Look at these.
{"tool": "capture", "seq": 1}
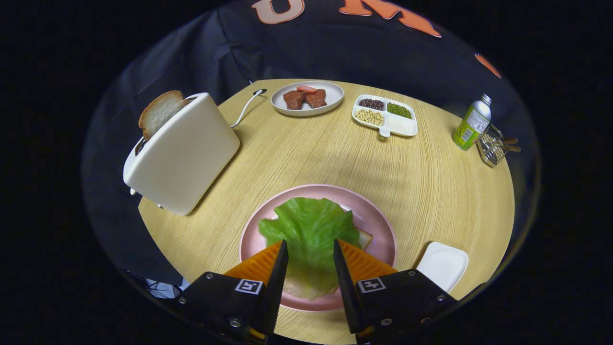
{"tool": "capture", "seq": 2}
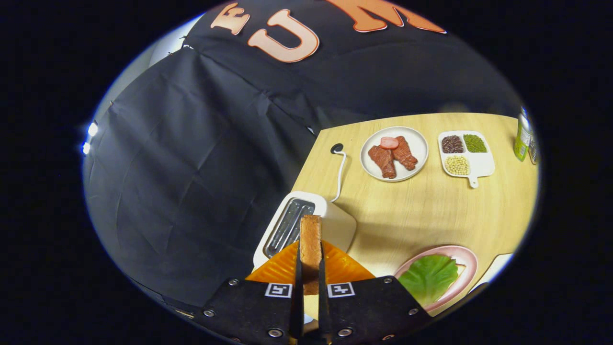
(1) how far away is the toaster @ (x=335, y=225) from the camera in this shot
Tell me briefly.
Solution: Roughly 282 millimetres.
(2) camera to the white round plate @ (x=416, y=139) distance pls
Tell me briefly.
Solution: Close to 370 millimetres.
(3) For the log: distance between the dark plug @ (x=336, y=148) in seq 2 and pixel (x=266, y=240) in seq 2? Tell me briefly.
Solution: approx 463 millimetres
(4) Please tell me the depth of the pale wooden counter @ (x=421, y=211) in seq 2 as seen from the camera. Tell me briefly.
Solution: The pale wooden counter @ (x=421, y=211) in seq 2 sits about 283 millimetres away.
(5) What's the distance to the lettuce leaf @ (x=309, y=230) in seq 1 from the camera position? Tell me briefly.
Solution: It's roughly 160 millimetres from the lens.
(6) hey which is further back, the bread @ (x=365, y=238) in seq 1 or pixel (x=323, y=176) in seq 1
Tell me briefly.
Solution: It's pixel (x=323, y=176) in seq 1.
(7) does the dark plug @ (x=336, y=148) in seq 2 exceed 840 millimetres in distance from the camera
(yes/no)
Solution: no
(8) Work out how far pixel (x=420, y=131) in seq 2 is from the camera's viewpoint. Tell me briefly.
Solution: Looks like 391 millimetres.
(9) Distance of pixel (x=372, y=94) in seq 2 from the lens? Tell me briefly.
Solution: It's roughly 552 millimetres from the lens.
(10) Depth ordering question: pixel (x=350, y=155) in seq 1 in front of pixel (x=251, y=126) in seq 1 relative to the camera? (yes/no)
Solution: yes
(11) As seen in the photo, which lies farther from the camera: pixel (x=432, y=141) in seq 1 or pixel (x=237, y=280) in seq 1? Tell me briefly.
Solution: Pixel (x=432, y=141) in seq 1 is more distant.
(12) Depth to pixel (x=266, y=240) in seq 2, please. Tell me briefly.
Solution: Maybe 309 millimetres.
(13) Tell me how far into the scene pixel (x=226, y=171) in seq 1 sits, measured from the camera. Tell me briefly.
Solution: Maybe 295 millimetres.
